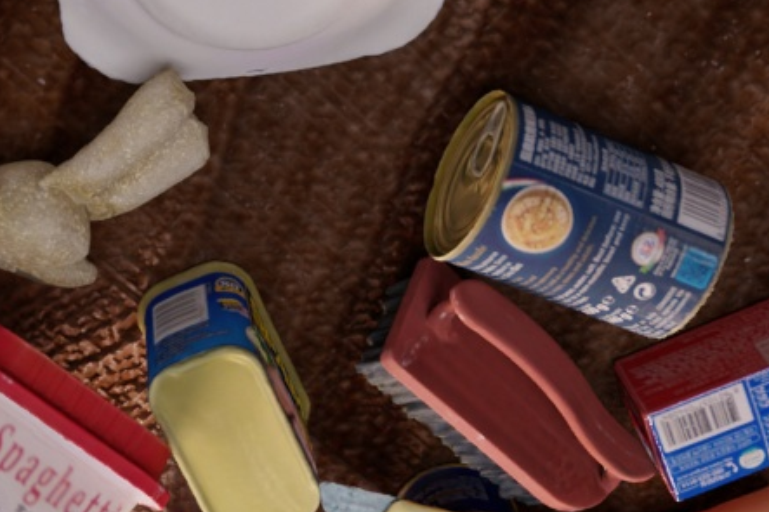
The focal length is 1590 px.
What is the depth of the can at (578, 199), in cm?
68.4
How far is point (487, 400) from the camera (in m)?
0.693
